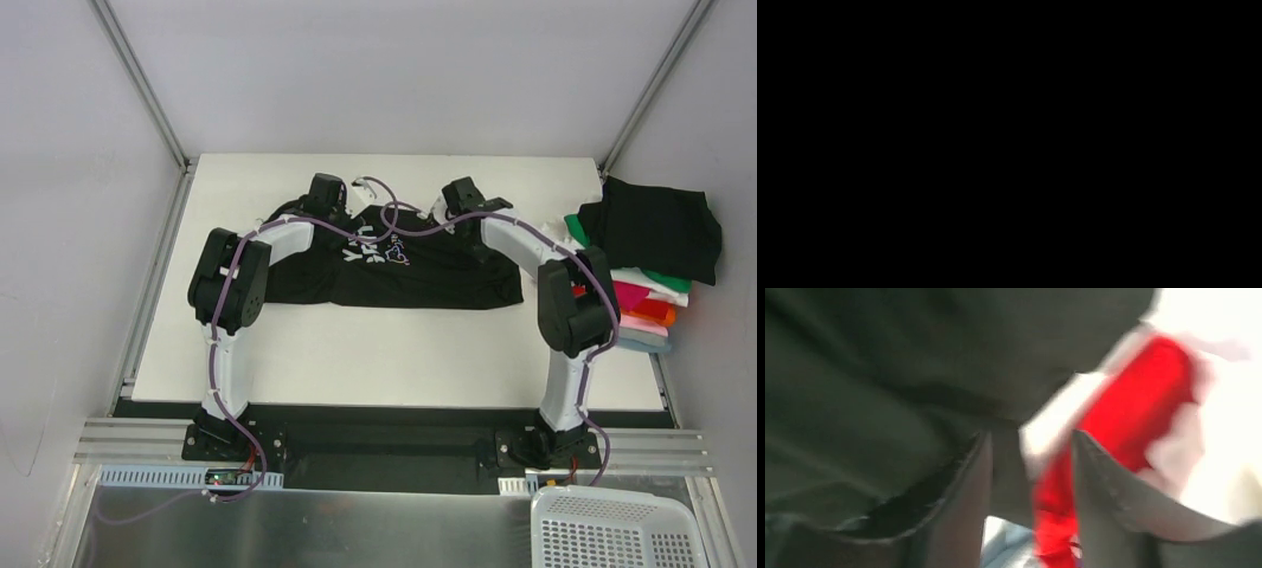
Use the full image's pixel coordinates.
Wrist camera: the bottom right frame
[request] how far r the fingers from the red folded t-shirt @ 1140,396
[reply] Around 0.137 meters.
